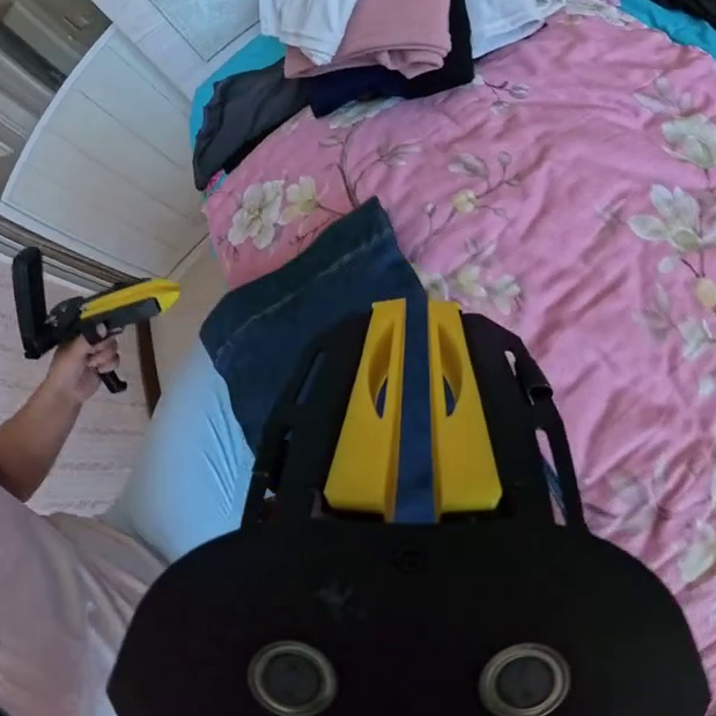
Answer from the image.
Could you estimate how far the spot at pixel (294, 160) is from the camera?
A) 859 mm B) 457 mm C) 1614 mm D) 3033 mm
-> B)
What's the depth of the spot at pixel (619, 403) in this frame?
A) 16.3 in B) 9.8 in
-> B)
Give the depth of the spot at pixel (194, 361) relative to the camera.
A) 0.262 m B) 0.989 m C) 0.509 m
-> C)
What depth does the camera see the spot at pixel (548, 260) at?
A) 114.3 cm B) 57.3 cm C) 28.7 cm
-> C)
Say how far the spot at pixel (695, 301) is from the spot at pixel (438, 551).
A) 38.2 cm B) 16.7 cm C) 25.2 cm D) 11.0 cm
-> A)
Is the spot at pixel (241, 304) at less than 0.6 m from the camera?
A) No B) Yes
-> B)
